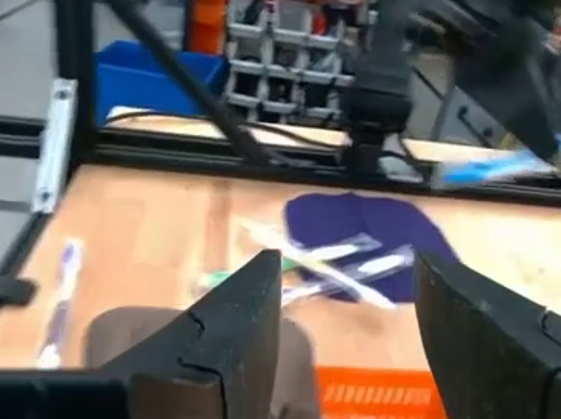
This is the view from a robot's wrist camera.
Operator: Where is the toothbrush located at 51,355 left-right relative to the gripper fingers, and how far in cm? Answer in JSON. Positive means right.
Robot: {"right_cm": -19.4}
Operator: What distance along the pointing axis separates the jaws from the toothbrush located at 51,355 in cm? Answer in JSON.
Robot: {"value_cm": 20.1}
